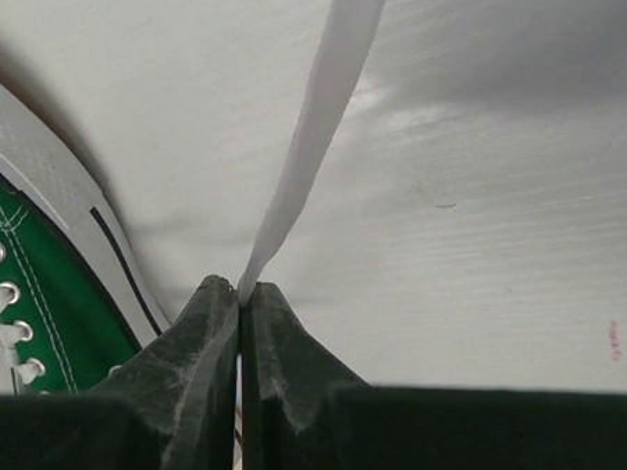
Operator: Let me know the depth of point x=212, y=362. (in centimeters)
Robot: It's roughly 9cm from the lens.
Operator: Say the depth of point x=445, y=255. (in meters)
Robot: About 0.20m from the camera.
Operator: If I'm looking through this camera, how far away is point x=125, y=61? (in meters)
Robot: Point x=125, y=61 sits about 0.19m away.
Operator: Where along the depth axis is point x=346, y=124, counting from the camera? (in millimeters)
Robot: It's 180mm away.
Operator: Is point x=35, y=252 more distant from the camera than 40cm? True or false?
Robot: false
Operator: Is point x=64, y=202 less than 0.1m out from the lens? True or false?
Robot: false
